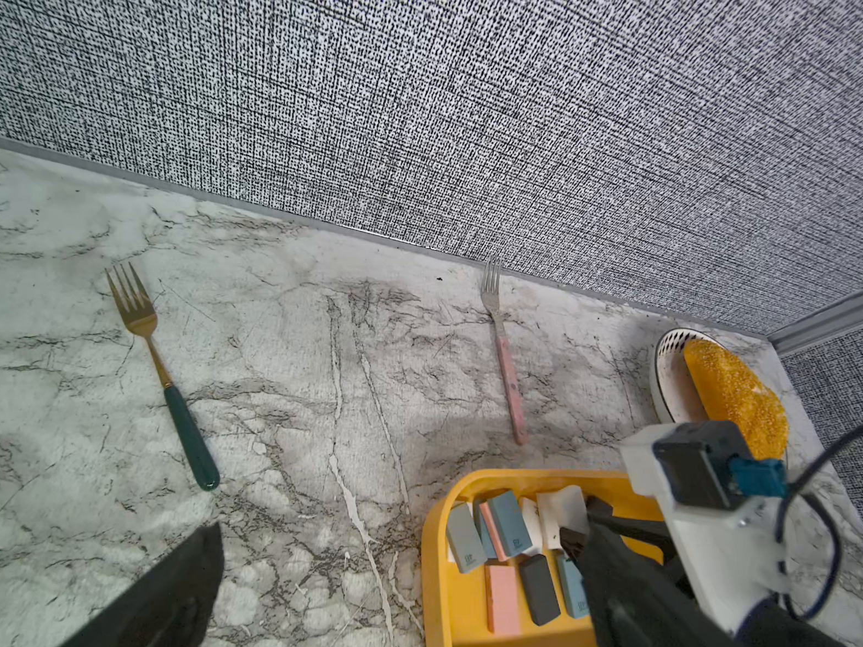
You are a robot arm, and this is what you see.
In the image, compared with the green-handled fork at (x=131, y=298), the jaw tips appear lower.
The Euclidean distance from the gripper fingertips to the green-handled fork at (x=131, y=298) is 31.9 cm.
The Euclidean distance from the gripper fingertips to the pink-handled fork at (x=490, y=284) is 39.8 cm.
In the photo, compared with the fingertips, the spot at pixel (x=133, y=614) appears lower.
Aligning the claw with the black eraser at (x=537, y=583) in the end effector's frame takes 12.0 cm to the right and 22.4 cm down.
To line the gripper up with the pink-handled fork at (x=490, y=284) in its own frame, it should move 12.0 cm to the right and 6.7 cm down.
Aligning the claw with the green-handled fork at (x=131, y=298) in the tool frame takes 22.2 cm to the left and 2.7 cm down.
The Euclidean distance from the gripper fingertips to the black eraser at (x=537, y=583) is 28.2 cm.
